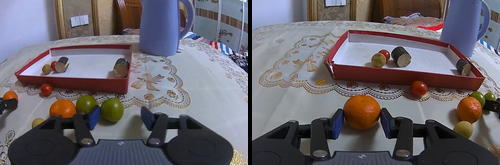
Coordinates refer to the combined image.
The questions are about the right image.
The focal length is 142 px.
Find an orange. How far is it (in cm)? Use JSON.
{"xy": [361, 112], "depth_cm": 13.8}
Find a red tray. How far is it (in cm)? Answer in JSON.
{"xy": [400, 76], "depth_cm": 22.4}
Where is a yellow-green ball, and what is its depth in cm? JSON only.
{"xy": [378, 60], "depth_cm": 26.9}
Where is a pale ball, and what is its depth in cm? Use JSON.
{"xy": [463, 129], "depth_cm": 13.6}
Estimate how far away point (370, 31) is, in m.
0.38
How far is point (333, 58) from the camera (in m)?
0.26
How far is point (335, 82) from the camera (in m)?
0.24
